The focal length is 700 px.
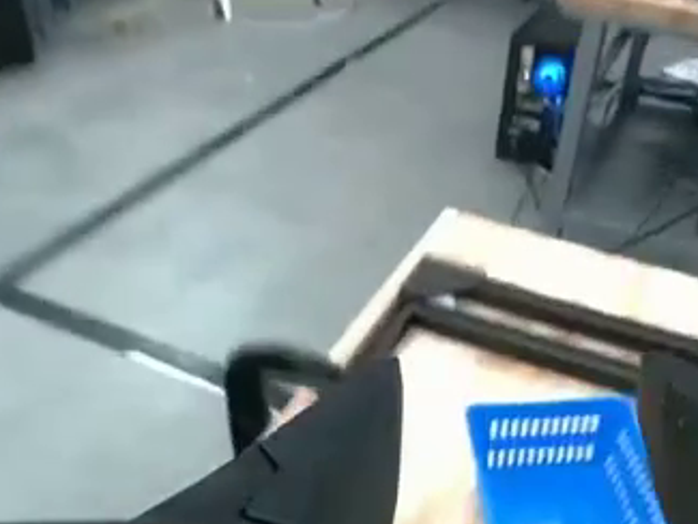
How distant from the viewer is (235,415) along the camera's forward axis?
1.792 ft

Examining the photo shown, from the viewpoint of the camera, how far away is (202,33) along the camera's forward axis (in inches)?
149.46

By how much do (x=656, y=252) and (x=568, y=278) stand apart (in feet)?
4.596

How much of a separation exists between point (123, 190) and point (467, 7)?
2.751m

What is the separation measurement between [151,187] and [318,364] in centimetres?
208.2

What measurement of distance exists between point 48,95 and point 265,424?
9.591 feet

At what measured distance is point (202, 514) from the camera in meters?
0.063

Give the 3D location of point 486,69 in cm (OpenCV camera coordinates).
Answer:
(70.0, -97.3, 346.4)

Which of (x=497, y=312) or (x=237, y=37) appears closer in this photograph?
(x=497, y=312)

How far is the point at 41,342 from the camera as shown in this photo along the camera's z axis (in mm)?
1815

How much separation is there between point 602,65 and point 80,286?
1515mm

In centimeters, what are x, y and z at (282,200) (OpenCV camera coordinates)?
(-21.2, -20.4, 239.2)

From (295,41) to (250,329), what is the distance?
2283mm

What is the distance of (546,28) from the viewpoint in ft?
8.113

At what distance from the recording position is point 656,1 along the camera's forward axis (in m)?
1.523

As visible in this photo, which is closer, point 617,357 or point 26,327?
point 617,357

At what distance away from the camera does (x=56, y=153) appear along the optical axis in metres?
2.657

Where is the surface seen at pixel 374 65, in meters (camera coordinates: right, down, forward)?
(0.137, -0.967, 3.452)

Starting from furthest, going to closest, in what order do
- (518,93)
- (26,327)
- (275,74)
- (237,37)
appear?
1. (237,37)
2. (275,74)
3. (518,93)
4. (26,327)

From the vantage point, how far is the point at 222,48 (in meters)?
3.622

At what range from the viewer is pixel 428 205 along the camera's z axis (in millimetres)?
2364

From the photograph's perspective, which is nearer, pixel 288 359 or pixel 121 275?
pixel 288 359

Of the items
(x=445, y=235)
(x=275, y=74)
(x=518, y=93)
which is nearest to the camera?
(x=445, y=235)
